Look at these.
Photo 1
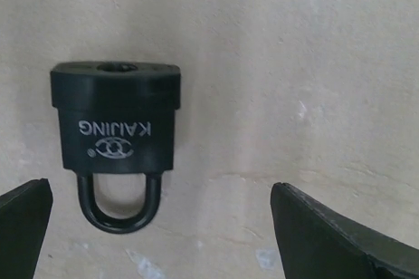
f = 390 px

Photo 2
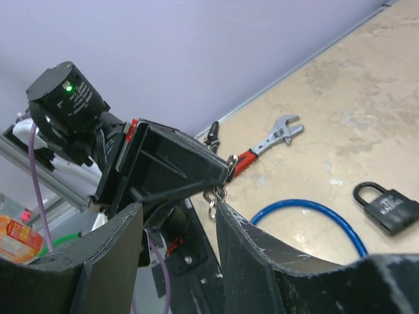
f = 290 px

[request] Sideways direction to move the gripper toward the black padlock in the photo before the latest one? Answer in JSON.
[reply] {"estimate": "left"}
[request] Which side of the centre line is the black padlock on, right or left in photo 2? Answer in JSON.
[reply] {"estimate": "right"}
